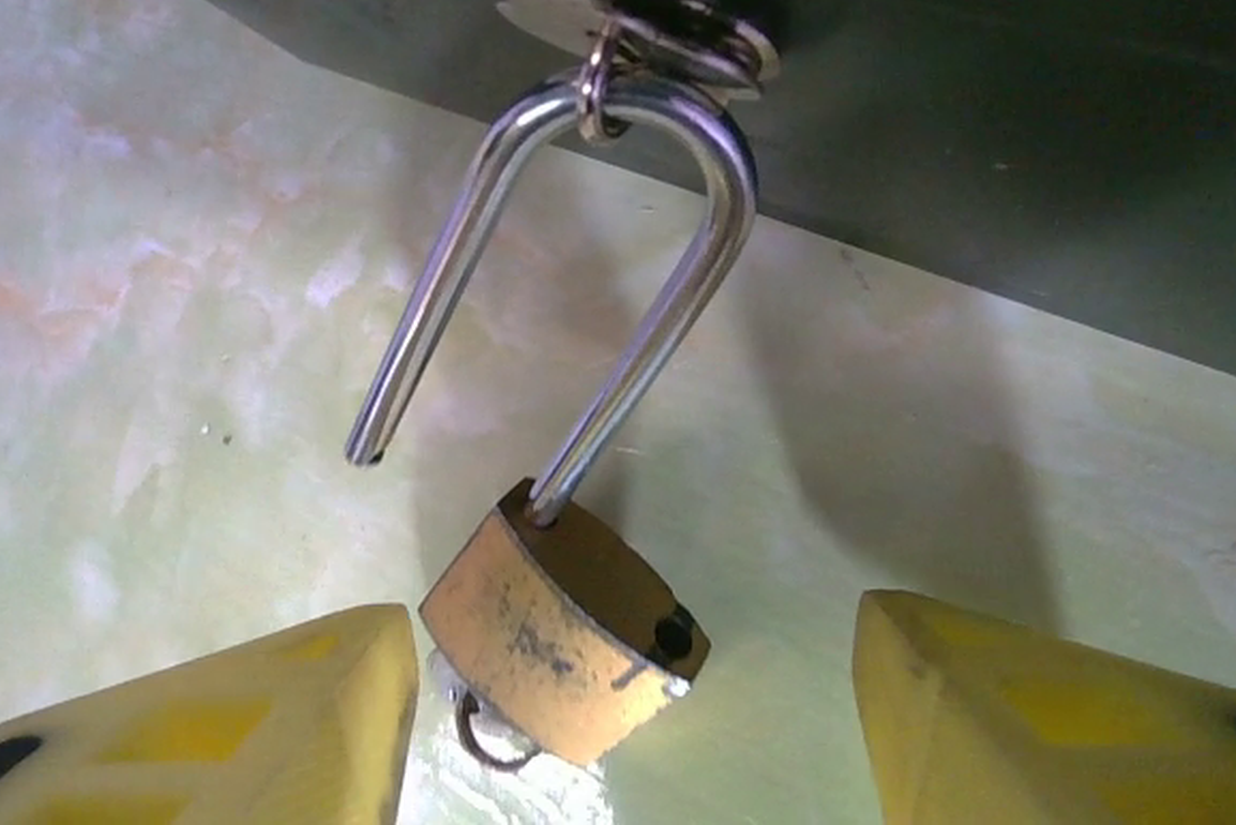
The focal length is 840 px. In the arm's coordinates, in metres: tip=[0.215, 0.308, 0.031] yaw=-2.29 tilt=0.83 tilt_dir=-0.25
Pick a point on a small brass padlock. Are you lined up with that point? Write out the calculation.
Small brass padlock: pixel (564, 620)
Spot straight below the gripper: (634, 639)
Offset right in the image ≈ -0.005 m
Offset up in the image ≈ 0.002 m
Image right, in the arm's axes = (cos(yaw), sin(yaw)) = (cos(-2.29), sin(-2.29)) = (-0.659, -0.752)
Image up, in the arm's axes = (-sin(yaw), cos(yaw)) = (0.752, -0.659)
Move = offset right × image right + offset up × image up = -0.005 × (-0.659, -0.752) + 0.002 × (0.752, -0.659) = (0.005, 0.002) m
Target = tip + move = (0.215, 0.308) + (0.005, 0.002) = (0.220, 0.310) m
Length of the move = √(0.005² + 0.002²) = 0.005 m
Lined up (within 0.02 m)? 0.005 < 0.02, so yes
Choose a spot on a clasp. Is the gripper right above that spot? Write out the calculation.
Clasp: pixel (667, 37)
Spot straight below the gripper: (634, 639)
Offset right in the image ≈ 0.024 m
Offset up in the image ≈ 0.046 m
Image right, in the arm's axes = (cos(yaw), sin(yaw)) = (cos(-2.29), sin(-2.29)) = (-0.659, -0.752)
Image up, in the arm's axes = (-sin(yaw), cos(yaw)) = (0.752, -0.659)
Move = offset right × image right + offset up × image up = 0.024 × (-0.659, -0.752) + 0.046 × (0.752, -0.659) = (0.019, -0.048) m
Target = tip + move = (0.215, 0.308) + (0.019, -0.048) = (0.234, 0.260) m
Length of the move = √(0.019² + (-0.048)²) = 0.052 m
Lined up (within 0.02 m)? 0.052 ≥ 0.02, so no
